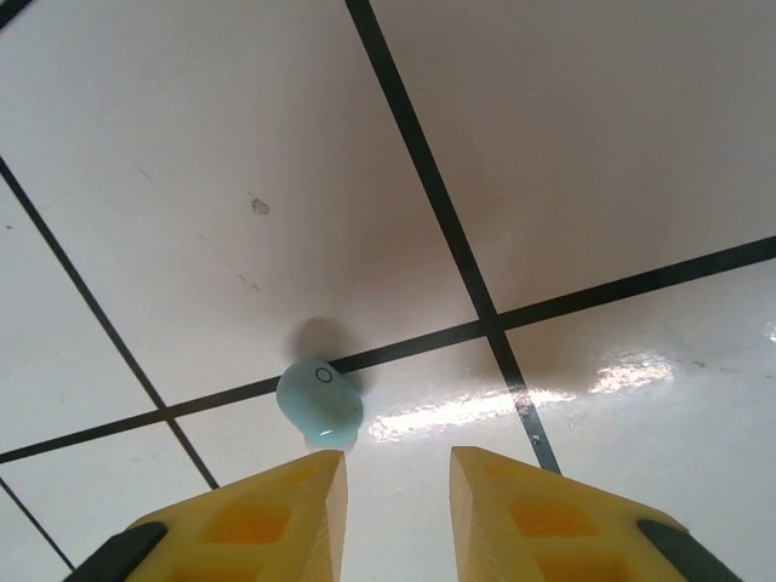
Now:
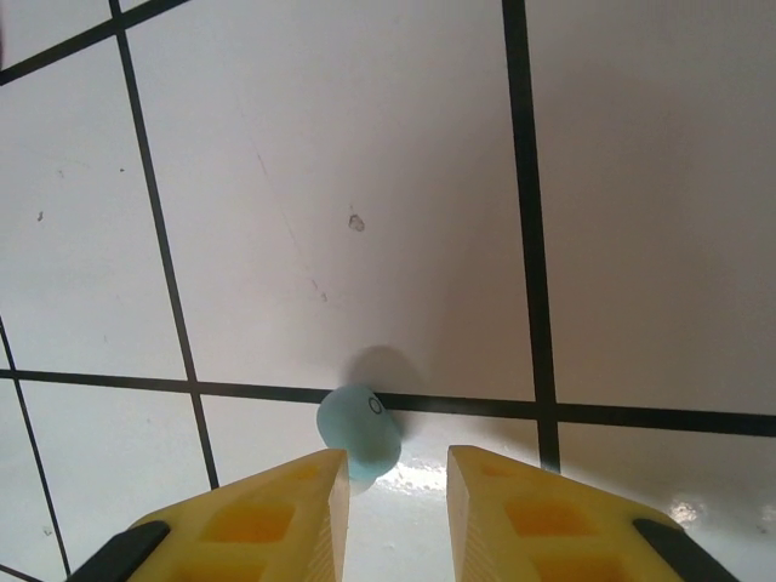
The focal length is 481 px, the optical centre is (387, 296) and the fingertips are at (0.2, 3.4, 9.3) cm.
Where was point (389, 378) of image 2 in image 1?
[334, 344]
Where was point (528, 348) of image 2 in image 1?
[456, 273]
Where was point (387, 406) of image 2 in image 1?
[342, 371]
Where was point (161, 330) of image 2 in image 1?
[114, 371]
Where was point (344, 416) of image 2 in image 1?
[301, 394]
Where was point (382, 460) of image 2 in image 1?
[350, 421]
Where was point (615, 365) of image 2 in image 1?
[539, 263]
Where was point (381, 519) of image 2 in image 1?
[381, 471]
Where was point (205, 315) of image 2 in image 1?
[150, 343]
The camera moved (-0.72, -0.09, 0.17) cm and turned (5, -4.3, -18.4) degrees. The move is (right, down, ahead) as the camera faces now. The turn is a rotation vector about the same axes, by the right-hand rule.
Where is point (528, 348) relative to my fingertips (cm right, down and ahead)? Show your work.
Same point in image 1: (456, 273)
Lens distortion: small
Without the rotation = (456, 273) rotated by (-5, 4.3, 18.4) degrees = (490, 343)
Disparity in x = 490 - 528 = -38 px
Pixels from centre = 490 - 387 = 103 px
Depth = (focal length * move right - pixels from centre * move ahead) / disparity = (481 * (-0.72) - 103 * 0.17) / (-38) = (-346.32 - 17.51) / (-38) = -363.83 / (-38) = 9.6 cm
Right of the camera = (x - centre x) * depth / focal length = (528 - 387) * 9.6 / 481 = 2.8 cm
Down from the camera = (y - centre y) * depth / focal length = (348 - 296) * 9.6 / 481 = 1.0 cm
Offset = (right, down, depth) - fingertips = (2.8, 1.0, 9.6) - (0.2, 3.4, 9.3) = (2.6, -2.4, 0.3) cm
If I closed now, would that point be between the fingertips? no
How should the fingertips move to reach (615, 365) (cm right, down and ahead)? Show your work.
Same point in image 1: (539, 263)
Lens distortion: small
Without the rotation = (539, 263) rotated by (-5, 4.3, 18.4) degrees = (576, 361)
Disparity in x = 576 - 615 = -39 px
Pixels from centre = 576 - 387 = 189 px
Depth = (focal length * move right - pixels from centre * move ahead) / disparity = (481 * (-0.72) - 189 * 0.17) / (-39) = (-346.32 - 32.13) / (-39) = -378.45 / (-39) = 9.7 cm
Right of the camera = (x - centre x) * depth / focal length = (615 - 387) * 9.7 / 481 = 4.6 cm
Down from the camera = (y - centre y) * depth / focal length = (365 - 296) * 9.7 / 481 = 1.4 cm
Offset = (right, down, depth) - fingertips = (4.6, 1.4, 9.7) - (0.2, 3.4, 9.3) = (4.4, -2.0, 0.4) cm
If I closed now, would that point be between the fingertips? maybe
